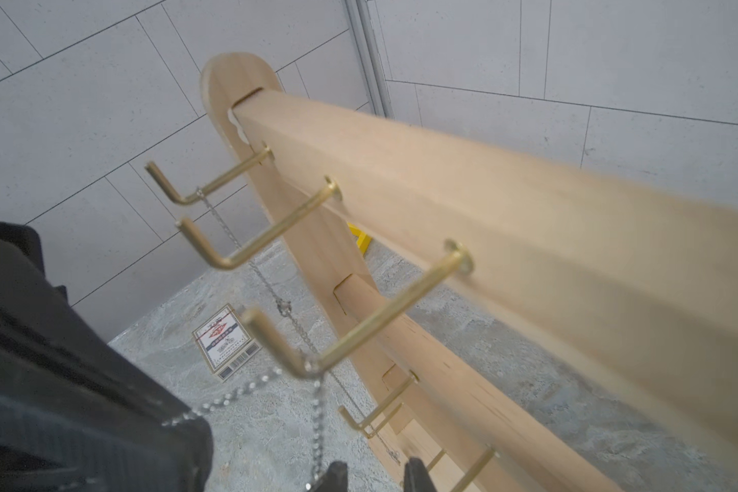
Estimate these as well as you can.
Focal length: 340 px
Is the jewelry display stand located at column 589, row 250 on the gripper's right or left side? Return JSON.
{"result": "right"}
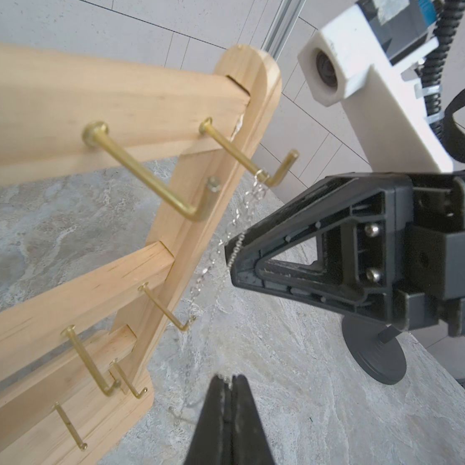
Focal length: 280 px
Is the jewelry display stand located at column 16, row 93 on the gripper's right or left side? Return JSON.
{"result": "left"}
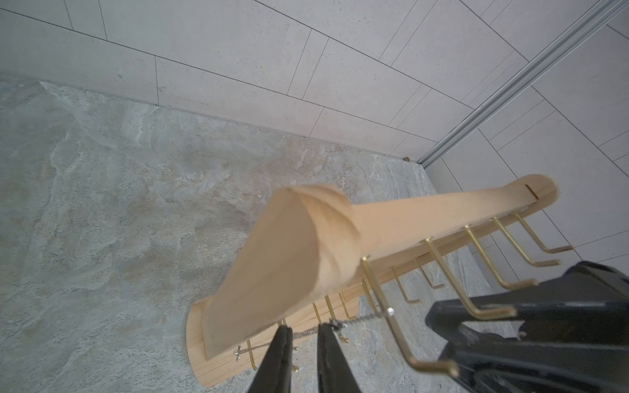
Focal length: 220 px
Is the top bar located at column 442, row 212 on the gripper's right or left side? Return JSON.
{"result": "right"}
